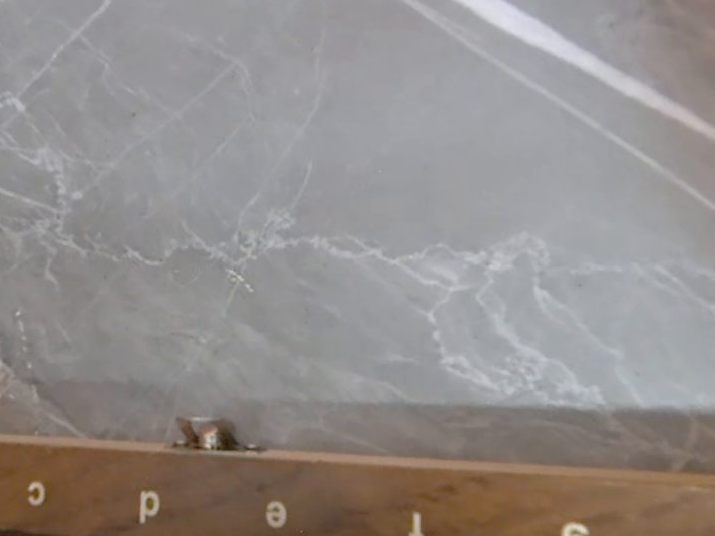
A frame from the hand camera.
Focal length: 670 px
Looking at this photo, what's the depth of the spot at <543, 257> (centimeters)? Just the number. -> 13.8
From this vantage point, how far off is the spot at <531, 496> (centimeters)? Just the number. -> 11.9
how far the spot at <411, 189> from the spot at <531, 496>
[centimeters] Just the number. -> 6.0
